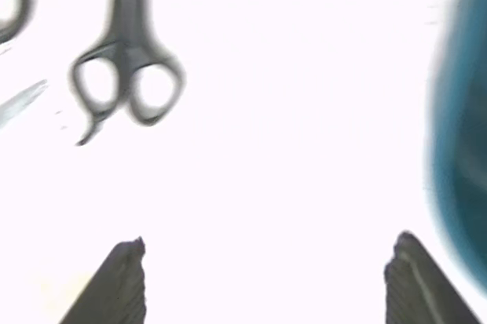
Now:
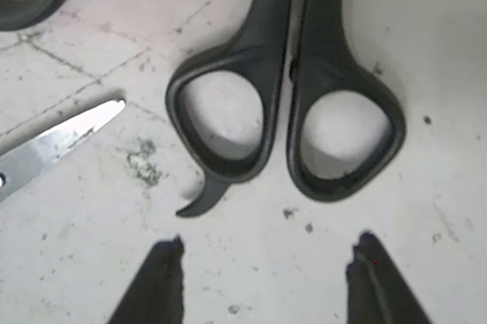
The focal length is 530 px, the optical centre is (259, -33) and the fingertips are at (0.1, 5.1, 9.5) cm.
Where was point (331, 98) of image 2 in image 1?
[145, 69]
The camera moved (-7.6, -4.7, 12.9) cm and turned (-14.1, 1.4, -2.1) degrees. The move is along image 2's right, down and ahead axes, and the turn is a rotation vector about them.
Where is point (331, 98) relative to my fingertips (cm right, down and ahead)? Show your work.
In image 1: (145, 69)
Lens distortion: small
With the camera's turn undone = (145, 69) rotated by (14.1, -1.4, 2.1) degrees = (132, -67)
Shift in x = 132 - 331 = -199 px
Pixels from centre = 132 - 259 = -127 px
Depth = (focal length * move right - pixels from centre * move ahead) / shift = (530 * (-7.6) - (-127) * 12.9) / (-199) = (-4028 - (-1638.3)) / (-199) = -2389.7 / (-199) = 12.0 cm
Right of the camera ≈ 1.6 cm
Down from the camera ≈ 2.8 cm
Offset = (right, down, depth) - fingertips = (1.6, 2.8, 12.0) - (0.1, 5.1, 9.5) = (1.5, -2.3, 2.5) cm
Would the fingertips close on that exact spot? no
